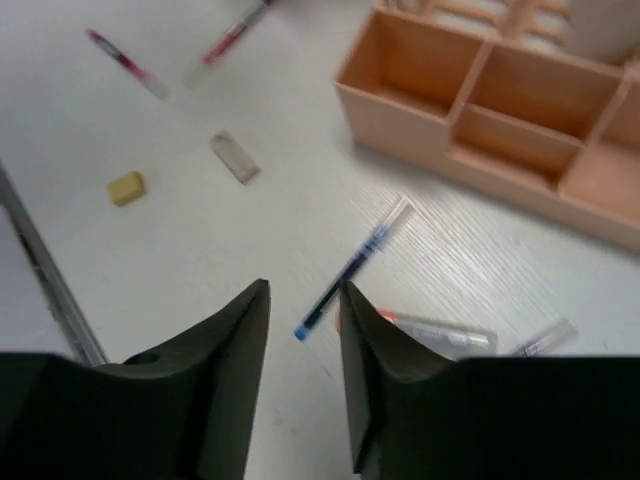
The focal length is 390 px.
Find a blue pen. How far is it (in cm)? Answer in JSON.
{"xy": [381, 234], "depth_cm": 32.1}
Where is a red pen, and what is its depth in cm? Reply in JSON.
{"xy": [145, 77], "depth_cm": 41.4}
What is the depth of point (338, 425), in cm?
30.1
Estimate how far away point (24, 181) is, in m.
0.43
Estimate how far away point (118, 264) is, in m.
0.38
